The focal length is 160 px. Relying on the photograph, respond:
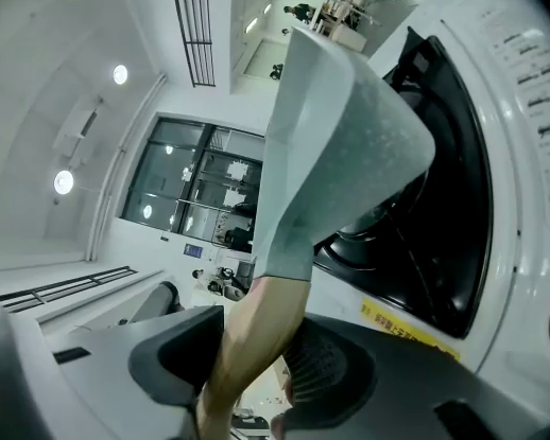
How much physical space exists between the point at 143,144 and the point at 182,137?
1.231m

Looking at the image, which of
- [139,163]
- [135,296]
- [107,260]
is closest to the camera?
[135,296]

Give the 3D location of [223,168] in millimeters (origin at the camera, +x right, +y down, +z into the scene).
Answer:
(-1446, -1509, 4363)

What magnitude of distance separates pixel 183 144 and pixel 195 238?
2883mm

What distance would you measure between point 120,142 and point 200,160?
2473 millimetres

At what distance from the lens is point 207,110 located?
4.152m

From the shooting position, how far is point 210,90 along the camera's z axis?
4.214 m

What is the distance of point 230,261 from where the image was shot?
3782 mm

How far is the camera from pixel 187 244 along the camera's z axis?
3678 millimetres

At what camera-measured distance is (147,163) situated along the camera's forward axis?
154.23 inches

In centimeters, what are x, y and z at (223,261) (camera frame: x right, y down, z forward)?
(-127.6, 103.3, 378.6)

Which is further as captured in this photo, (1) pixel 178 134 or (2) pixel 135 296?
(1) pixel 178 134

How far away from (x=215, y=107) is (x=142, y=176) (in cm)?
305.1

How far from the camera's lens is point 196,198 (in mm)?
4114

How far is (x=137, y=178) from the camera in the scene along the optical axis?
149.55 inches

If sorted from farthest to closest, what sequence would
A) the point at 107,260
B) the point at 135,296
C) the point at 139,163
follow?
1. the point at 139,163
2. the point at 107,260
3. the point at 135,296

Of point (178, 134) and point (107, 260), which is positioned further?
point (178, 134)

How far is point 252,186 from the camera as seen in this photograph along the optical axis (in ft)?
14.625

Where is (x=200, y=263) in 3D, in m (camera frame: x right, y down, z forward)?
(-1.865, 1.087, 3.666)

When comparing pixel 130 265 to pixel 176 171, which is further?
pixel 176 171

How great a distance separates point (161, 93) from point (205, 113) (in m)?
1.947

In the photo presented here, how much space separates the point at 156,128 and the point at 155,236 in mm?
3574

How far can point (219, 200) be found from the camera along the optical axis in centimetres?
423.7
